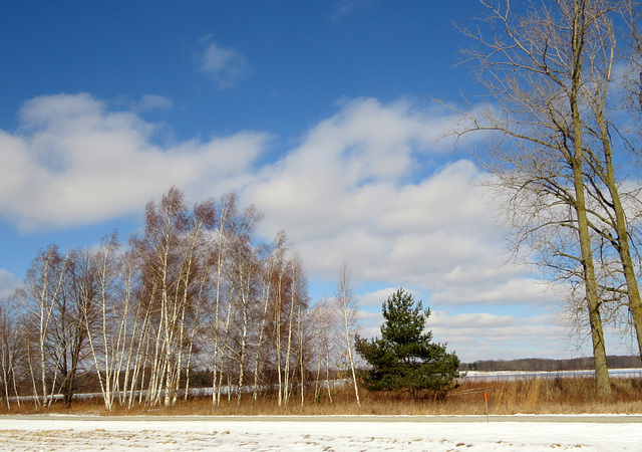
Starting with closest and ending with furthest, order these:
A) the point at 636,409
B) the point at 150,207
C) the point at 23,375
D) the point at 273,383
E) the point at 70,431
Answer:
the point at 636,409
the point at 70,431
the point at 150,207
the point at 273,383
the point at 23,375

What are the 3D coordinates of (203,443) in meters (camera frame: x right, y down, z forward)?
(-3.30, 6.09, 12.99)

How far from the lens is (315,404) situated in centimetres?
2612

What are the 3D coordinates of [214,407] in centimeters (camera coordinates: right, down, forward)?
(-605, 1025, 2625)

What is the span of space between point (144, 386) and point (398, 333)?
38473mm

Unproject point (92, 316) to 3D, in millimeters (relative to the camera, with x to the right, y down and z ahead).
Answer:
(-17690, 7037, 35938)

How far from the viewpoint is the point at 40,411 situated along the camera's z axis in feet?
107

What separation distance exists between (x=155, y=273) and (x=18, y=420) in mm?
11040

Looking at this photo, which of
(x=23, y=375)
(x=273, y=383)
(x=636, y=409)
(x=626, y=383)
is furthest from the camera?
(x=23, y=375)

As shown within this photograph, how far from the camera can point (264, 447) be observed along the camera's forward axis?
38.8 feet

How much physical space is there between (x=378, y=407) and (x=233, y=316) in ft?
47.1

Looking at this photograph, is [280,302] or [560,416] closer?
[560,416]

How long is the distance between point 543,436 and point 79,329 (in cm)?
3475

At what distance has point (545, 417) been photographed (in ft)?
49.5

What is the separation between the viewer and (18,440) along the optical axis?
1574cm

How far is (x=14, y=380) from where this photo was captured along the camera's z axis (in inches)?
1578

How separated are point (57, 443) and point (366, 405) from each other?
13514 mm

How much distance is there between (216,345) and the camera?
29.6 meters

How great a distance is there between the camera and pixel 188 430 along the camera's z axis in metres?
16.5

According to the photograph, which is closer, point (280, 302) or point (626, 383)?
point (626, 383)

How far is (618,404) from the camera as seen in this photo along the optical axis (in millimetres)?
15875

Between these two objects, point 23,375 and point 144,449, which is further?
point 23,375

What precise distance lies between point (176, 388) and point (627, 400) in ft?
77.2
